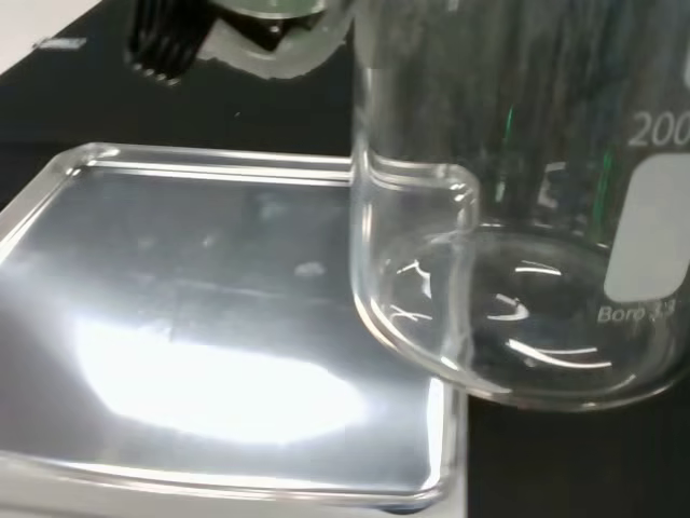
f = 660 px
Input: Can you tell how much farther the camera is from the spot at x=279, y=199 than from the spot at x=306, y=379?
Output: 0.104 m
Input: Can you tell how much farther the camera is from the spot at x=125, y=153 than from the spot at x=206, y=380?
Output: 0.143 m
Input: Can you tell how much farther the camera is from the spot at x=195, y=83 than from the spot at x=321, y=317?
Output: 0.214 m
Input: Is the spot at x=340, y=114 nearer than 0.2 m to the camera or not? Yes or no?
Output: no
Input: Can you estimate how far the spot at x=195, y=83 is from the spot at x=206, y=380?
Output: 0.311 m
